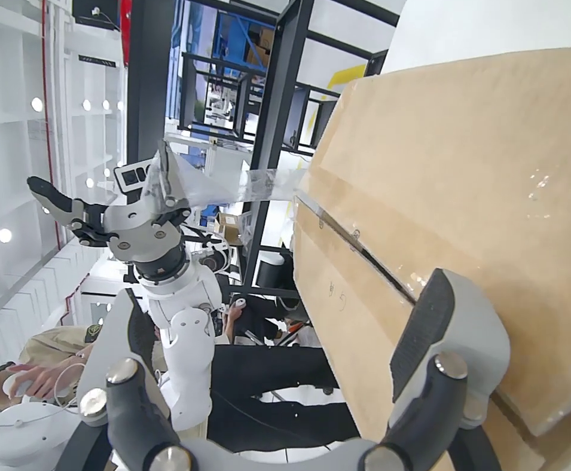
sensor-to-point at (495, 360) distance (m): 0.07
z offset the point at (81, 0) from the point at (520, 303) (m): 2.47
3D dist the point at (39, 190) to the point at (156, 73) (m): 0.62
